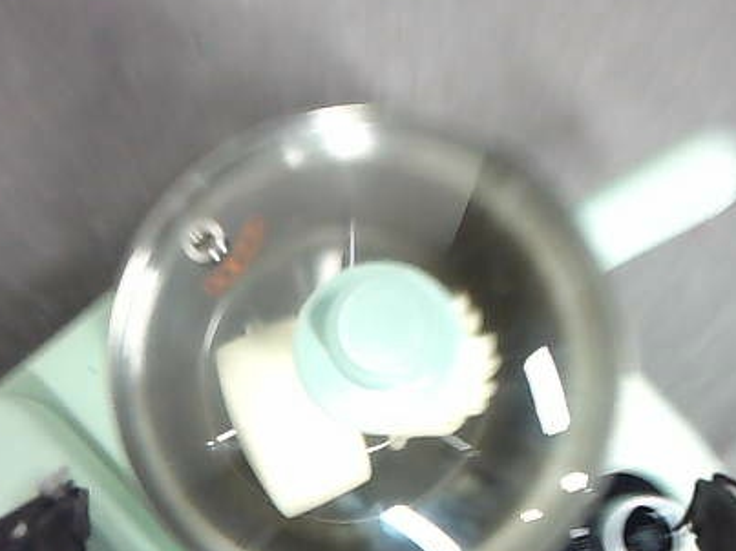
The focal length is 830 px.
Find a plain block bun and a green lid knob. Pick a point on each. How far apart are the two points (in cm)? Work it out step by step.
Plain block bun: pixel (285, 424), depth ≈ 26.3 cm
Green lid knob: pixel (375, 334), depth ≈ 21.0 cm
Gap across the image ≈ 4.2 cm
Depth gap = 26.3 - 21.0 = 5.3 cm
Straight-line distance = sqrt(gap across the image^2 + depth gap^2) = sqrt(4.2^2 + 5.3^2) = 6.8 cm
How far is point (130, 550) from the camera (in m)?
0.288
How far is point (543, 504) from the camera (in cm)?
25.6
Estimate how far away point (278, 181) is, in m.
0.260
